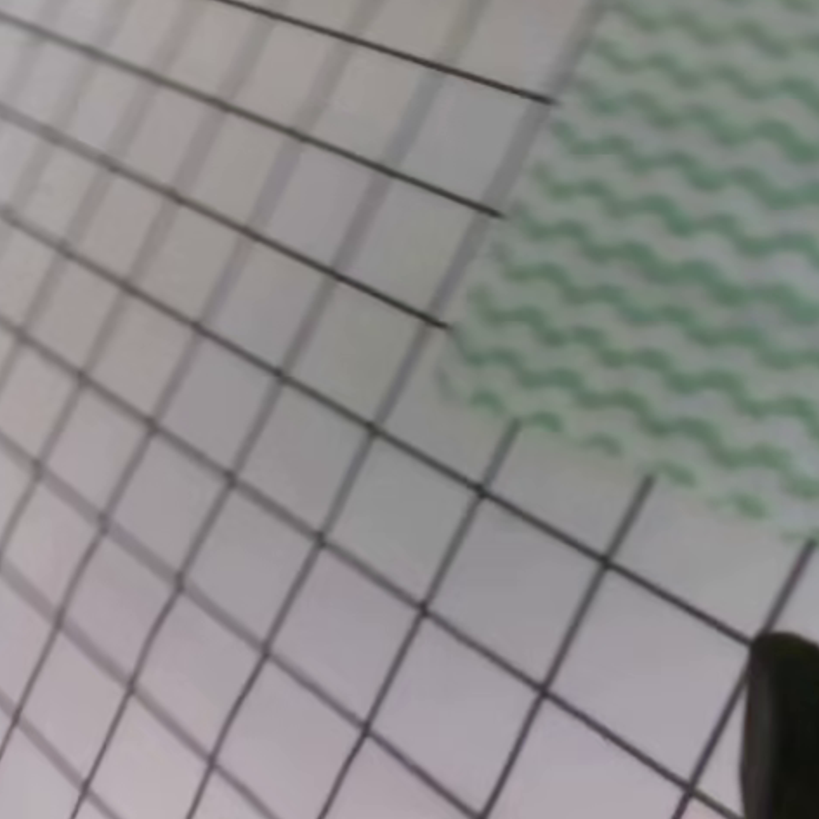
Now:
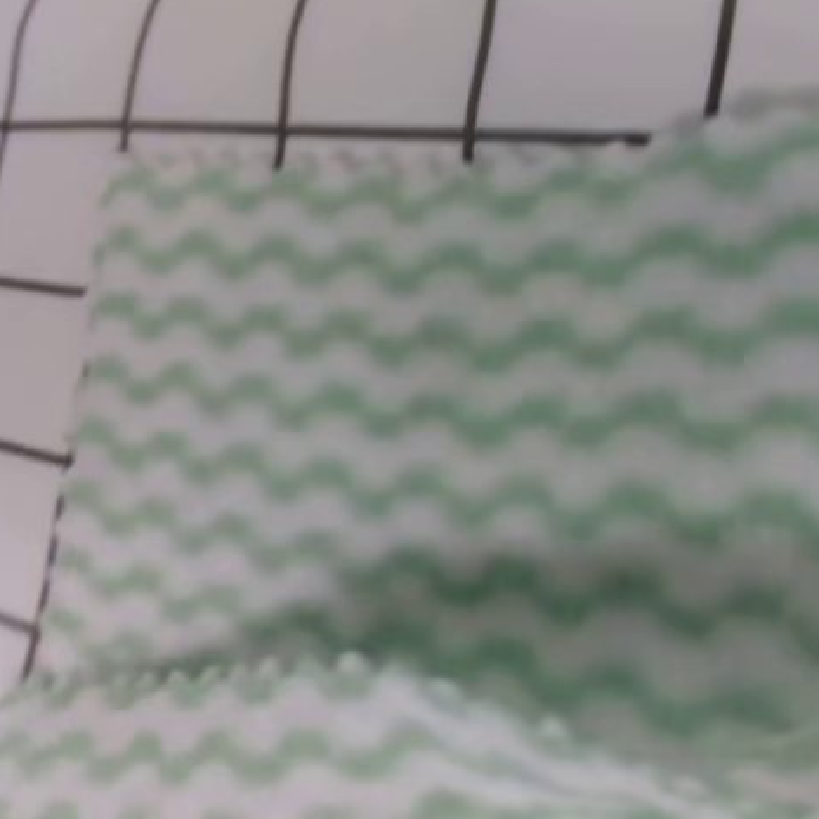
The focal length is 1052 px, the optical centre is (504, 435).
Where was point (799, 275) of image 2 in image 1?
out of view
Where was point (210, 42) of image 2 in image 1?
out of view
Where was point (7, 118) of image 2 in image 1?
out of view
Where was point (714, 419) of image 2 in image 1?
out of view
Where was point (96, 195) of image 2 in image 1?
out of view
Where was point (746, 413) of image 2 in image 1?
out of view
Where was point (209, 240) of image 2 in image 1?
out of view
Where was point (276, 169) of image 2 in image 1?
out of view
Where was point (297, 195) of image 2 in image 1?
out of view
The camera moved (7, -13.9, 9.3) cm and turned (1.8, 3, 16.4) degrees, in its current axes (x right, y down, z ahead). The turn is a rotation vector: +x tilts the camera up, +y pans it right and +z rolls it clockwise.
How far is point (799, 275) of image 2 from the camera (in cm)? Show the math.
Match in image 1: out of view, so can't triangulate
Depth ≈ 17.9 cm
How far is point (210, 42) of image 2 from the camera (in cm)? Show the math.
Match in image 1: out of view, so can't triangulate
Depth ≈ 25.2 cm
